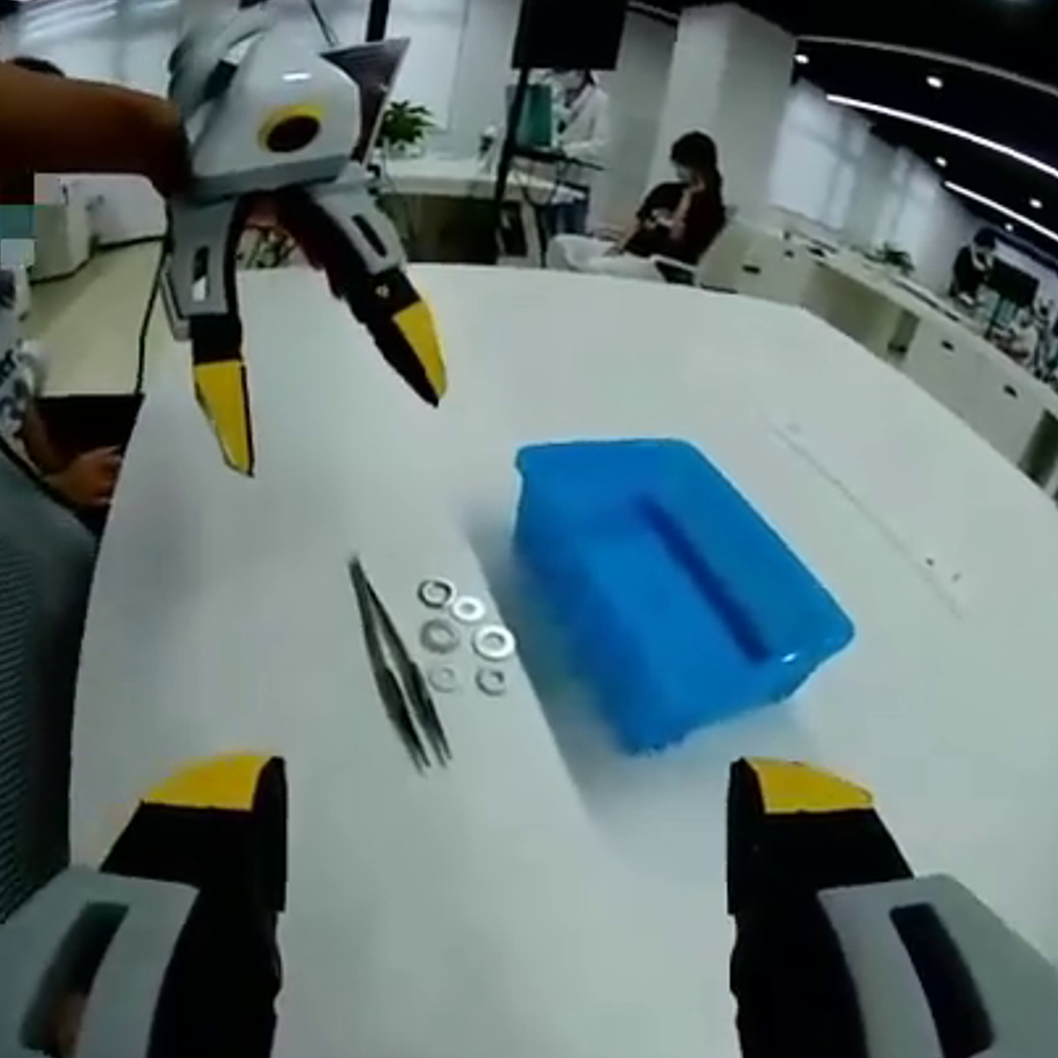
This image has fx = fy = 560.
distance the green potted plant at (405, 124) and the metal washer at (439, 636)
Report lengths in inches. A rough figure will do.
123 inches
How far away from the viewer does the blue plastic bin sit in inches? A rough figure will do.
12 inches
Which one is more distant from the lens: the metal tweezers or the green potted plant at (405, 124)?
the green potted plant
